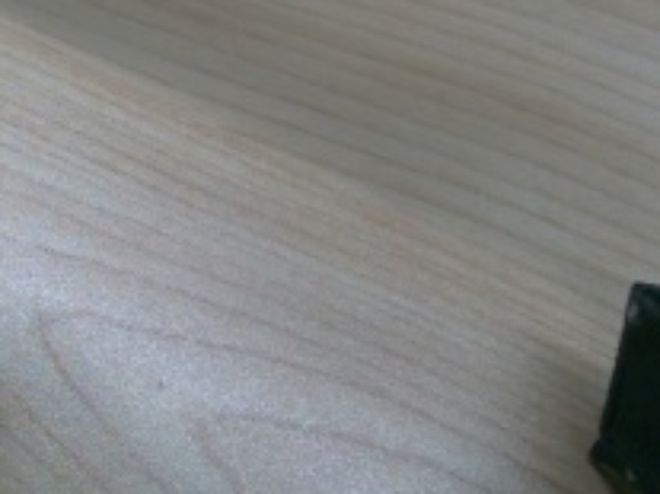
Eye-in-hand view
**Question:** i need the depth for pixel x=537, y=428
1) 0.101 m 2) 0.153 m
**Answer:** 1) 0.101 m

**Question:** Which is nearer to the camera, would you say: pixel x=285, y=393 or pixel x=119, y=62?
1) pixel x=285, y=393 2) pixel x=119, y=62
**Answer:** 1) pixel x=285, y=393

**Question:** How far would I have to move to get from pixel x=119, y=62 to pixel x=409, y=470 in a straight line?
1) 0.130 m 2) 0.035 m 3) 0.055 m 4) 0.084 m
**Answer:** 4) 0.084 m

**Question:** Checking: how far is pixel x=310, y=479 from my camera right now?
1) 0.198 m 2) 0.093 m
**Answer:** 2) 0.093 m

